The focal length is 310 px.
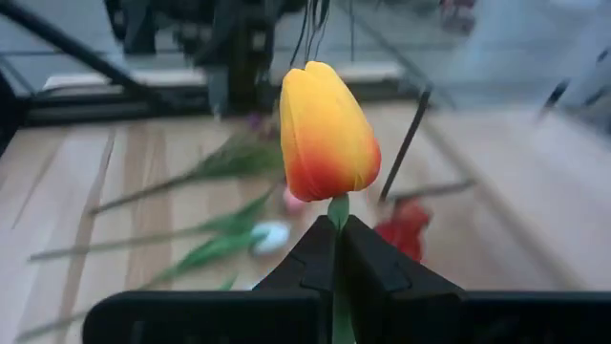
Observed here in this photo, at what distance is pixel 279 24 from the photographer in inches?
14.71

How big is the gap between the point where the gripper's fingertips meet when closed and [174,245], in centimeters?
31.2

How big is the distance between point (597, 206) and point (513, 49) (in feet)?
11.848

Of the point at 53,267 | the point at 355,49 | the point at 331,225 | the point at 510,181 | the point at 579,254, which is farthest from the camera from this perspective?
the point at 355,49

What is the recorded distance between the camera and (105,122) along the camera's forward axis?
51.4 centimetres

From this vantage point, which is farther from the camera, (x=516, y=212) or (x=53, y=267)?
(x=516, y=212)

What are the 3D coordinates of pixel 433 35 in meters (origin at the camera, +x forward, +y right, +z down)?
(3.380, 1.404, -1.512)

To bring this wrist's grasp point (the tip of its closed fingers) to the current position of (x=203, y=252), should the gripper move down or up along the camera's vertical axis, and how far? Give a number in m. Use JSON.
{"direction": "down", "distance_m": 0.070}

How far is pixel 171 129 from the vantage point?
51.8 centimetres

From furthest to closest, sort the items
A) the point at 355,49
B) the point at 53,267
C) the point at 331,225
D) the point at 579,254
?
the point at 355,49
the point at 579,254
the point at 53,267
the point at 331,225

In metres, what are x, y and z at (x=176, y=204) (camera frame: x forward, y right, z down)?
(0.407, -0.172, 0.042)

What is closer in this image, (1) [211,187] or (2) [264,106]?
(1) [211,187]

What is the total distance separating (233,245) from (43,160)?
0.322m

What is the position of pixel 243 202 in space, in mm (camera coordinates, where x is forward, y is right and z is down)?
(422, -85, 39)

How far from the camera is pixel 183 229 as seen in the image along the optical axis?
0.381 metres

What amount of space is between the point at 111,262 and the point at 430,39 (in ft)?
12.056

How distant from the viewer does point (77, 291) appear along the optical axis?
12.38 inches

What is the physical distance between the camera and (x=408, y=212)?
0.971 ft

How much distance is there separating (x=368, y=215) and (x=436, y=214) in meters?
0.102

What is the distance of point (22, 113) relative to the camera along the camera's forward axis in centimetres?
47.8

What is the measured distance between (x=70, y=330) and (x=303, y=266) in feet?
1.110

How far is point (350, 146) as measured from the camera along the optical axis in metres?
0.097

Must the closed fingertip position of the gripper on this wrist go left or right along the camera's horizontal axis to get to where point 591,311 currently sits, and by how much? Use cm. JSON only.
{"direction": "right", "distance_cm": 2.2}

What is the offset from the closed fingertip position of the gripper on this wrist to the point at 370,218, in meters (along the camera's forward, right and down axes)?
(0.316, 0.078, 0.043)

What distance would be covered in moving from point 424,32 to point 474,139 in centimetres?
338.7

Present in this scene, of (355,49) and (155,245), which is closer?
(155,245)

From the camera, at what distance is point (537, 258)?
40.5cm
